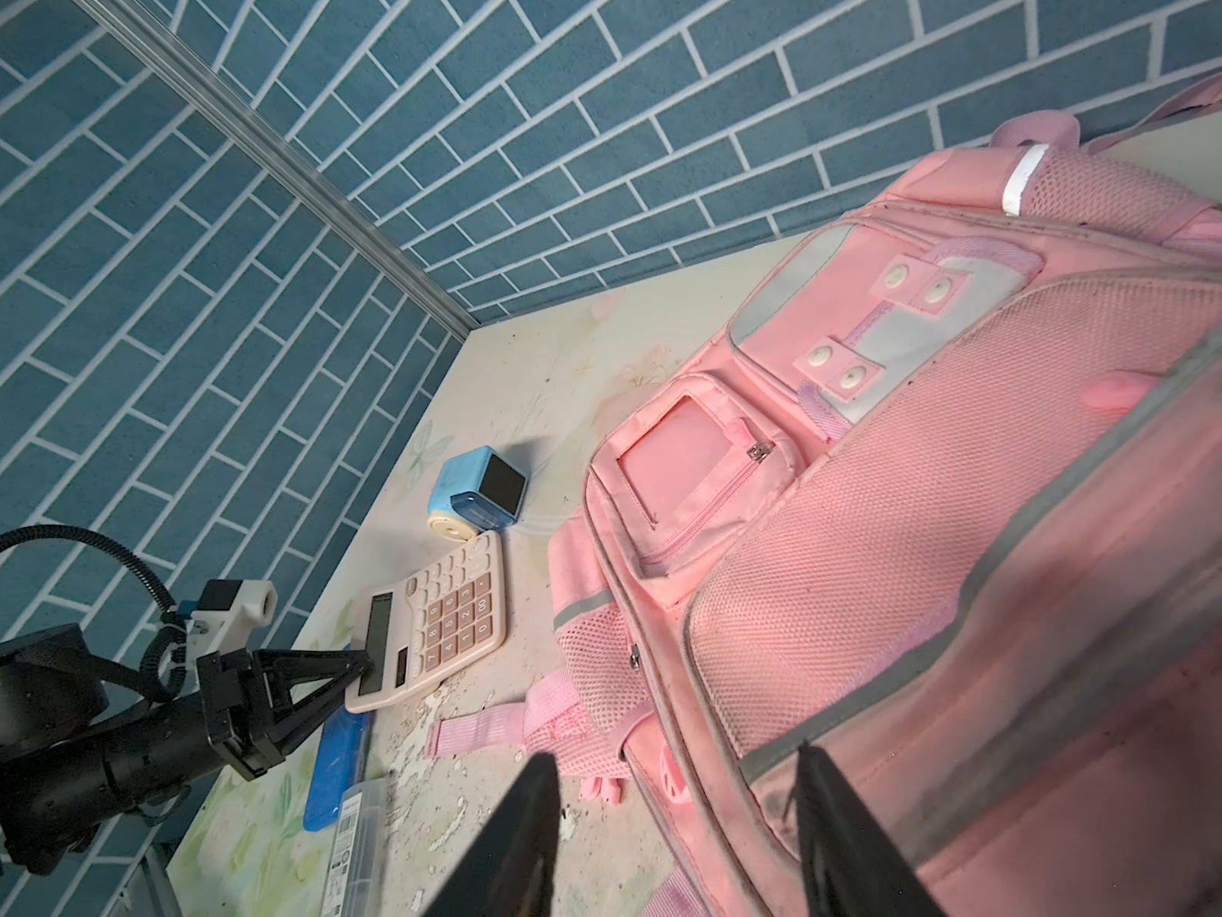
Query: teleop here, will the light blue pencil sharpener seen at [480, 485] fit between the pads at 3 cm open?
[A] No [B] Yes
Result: [A]
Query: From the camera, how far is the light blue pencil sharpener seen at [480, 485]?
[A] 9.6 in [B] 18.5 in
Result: [B]
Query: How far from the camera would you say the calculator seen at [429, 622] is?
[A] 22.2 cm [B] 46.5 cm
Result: [B]
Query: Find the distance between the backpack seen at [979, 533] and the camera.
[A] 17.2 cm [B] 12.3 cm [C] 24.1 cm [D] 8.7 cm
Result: [A]
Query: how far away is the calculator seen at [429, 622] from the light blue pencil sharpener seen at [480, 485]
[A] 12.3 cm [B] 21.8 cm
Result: [A]
